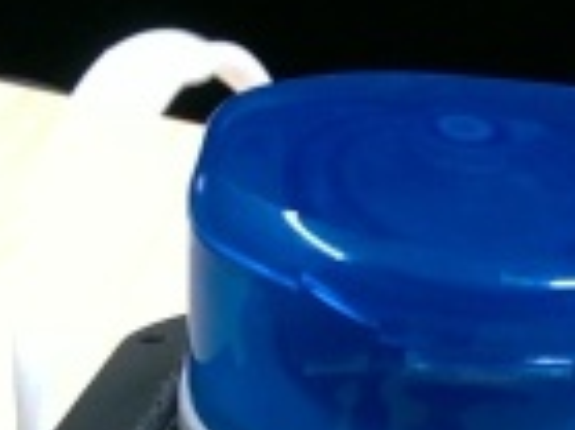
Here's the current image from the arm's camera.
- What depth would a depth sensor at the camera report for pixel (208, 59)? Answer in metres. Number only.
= 0.144
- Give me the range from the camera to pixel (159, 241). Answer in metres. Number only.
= 0.367
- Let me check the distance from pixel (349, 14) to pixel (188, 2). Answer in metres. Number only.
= 0.227
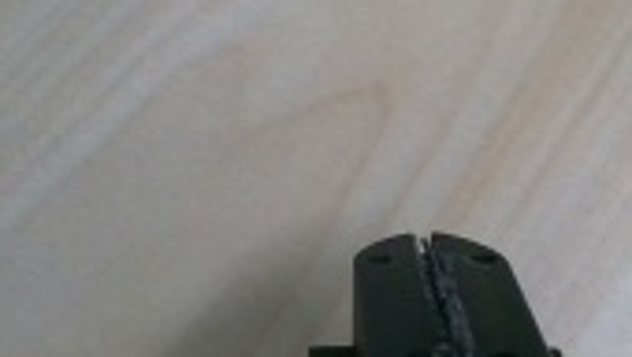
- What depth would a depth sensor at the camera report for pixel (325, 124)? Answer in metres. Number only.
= 0.127
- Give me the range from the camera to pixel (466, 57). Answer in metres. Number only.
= 0.133
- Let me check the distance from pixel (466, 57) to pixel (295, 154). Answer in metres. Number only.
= 0.033
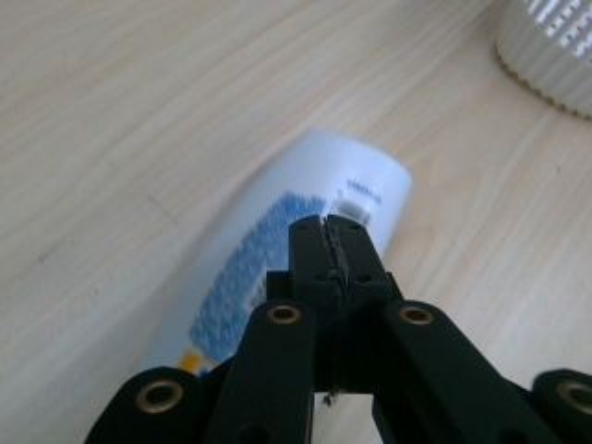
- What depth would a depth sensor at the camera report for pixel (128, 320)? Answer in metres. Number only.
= 0.154
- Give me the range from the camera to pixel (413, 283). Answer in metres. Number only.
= 0.173
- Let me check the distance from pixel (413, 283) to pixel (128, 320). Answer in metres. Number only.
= 0.117
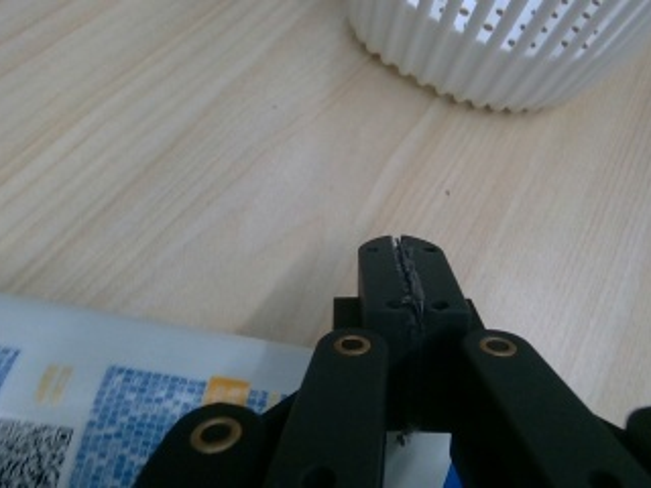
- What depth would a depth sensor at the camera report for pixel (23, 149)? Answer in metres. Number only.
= 0.138
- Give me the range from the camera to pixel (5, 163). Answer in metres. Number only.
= 0.135
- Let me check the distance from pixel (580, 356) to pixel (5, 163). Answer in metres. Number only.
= 0.182
